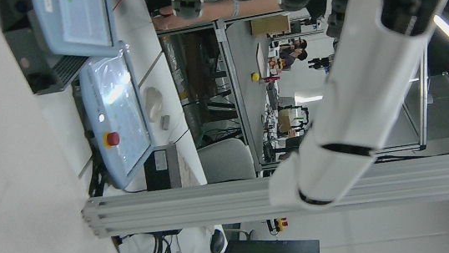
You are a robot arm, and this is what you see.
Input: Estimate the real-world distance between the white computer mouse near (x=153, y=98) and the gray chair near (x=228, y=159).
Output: 27 in
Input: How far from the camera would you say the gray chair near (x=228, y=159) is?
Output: 67 in
